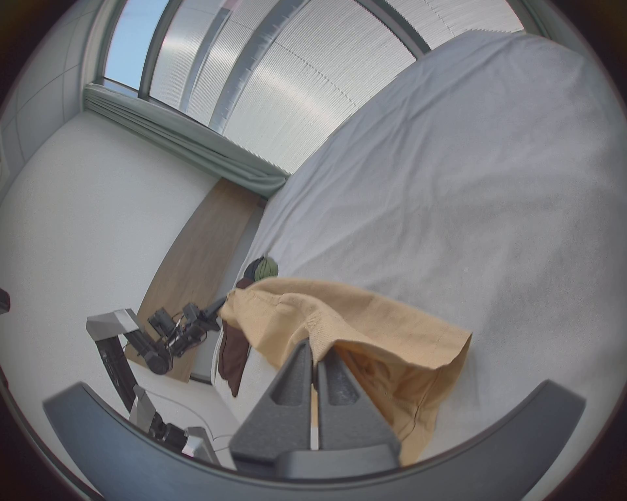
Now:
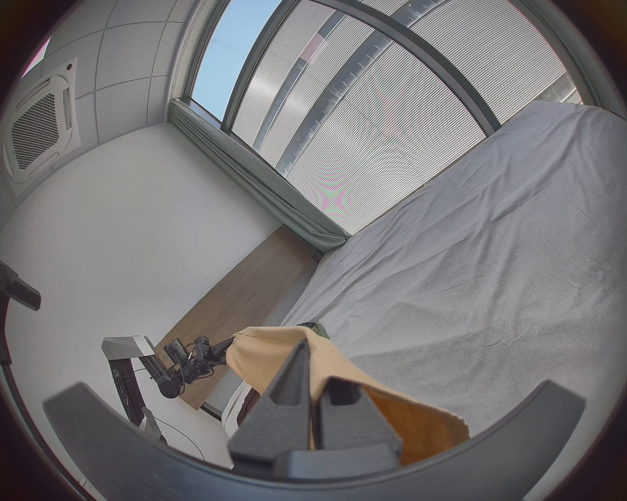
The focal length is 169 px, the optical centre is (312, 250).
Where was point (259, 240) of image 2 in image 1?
[199, 199]
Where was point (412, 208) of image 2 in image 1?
[343, 133]
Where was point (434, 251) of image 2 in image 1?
[358, 159]
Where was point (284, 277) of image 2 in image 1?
[233, 229]
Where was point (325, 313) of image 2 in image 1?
[272, 246]
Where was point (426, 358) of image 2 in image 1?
[355, 244]
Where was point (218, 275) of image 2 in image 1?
[167, 244]
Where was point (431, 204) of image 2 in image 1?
[358, 124]
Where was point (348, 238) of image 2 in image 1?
[288, 177]
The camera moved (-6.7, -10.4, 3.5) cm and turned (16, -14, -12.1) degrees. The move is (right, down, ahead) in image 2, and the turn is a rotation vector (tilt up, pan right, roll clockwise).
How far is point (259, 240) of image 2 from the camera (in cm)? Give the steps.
In image 1: (199, 199)
Lens distortion: too large to triangulate
Depth ≈ 137.4 cm
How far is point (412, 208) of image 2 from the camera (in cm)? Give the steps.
In image 1: (343, 133)
Lens distortion: too large to triangulate
Depth ≈ 80.1 cm
